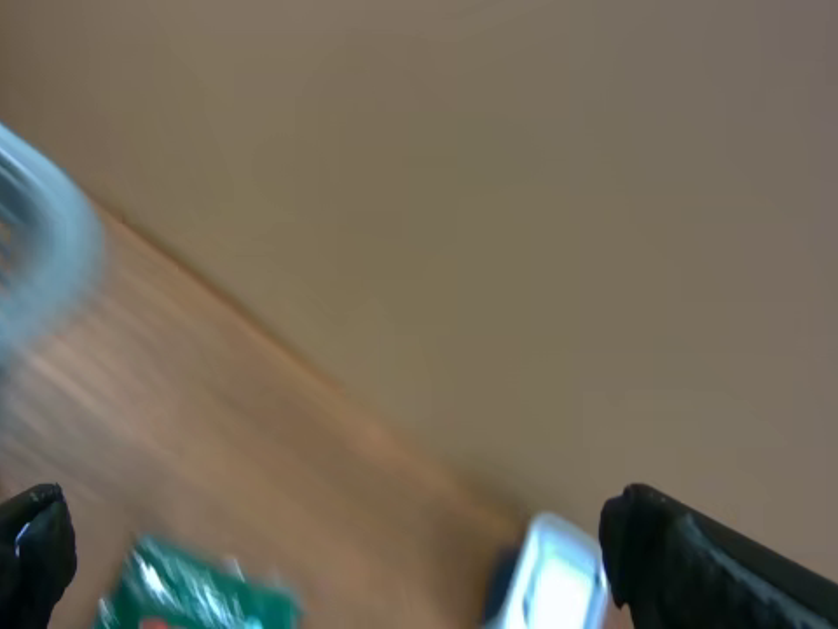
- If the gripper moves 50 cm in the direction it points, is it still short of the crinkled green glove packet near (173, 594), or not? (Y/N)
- N.
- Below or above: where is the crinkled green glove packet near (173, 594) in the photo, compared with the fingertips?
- Below.
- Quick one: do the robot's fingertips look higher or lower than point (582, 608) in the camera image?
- Higher.
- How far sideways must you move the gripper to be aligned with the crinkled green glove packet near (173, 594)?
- Left 5.4 in.
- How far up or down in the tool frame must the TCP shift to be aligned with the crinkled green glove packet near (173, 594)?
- Down 12.8 in.
